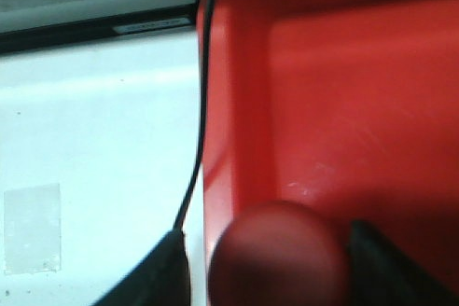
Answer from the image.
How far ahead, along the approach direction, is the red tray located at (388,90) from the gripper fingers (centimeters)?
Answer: Roughly 9.5 cm
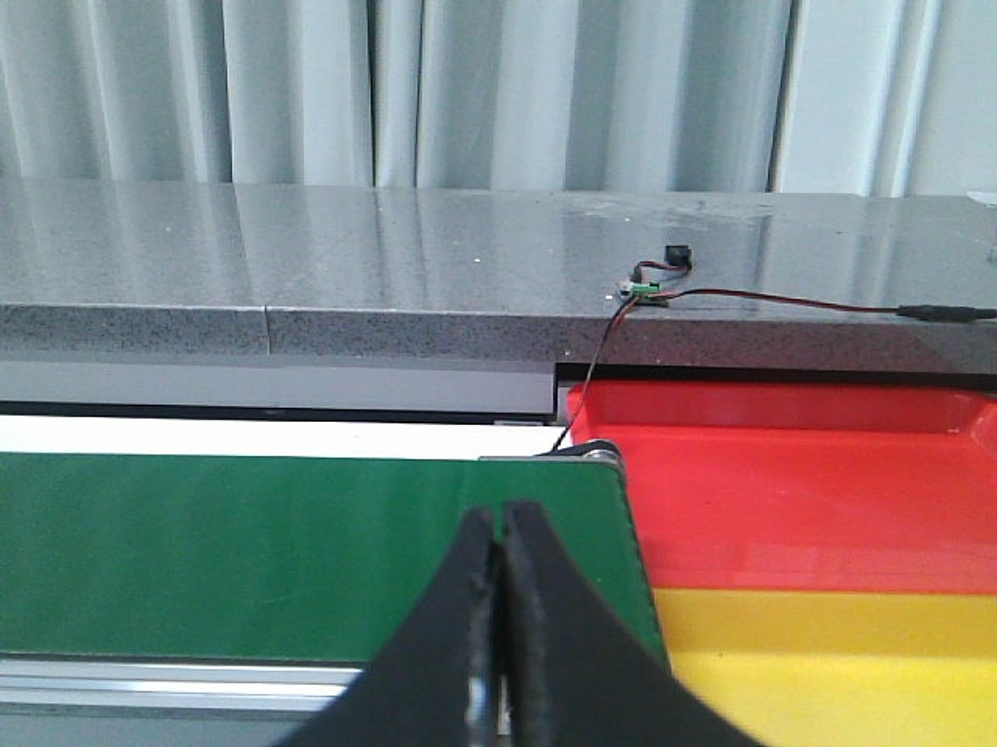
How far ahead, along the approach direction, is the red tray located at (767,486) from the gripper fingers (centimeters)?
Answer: Roughly 36.2 cm
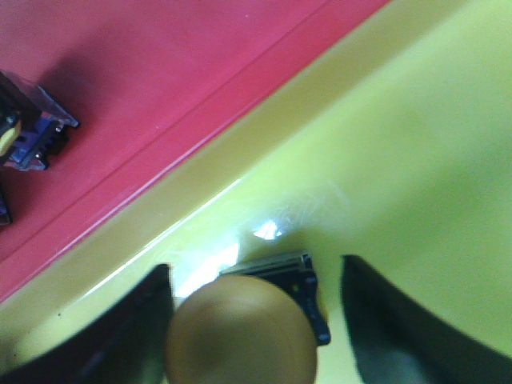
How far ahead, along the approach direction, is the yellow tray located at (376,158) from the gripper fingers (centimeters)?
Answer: Roughly 6.1 cm
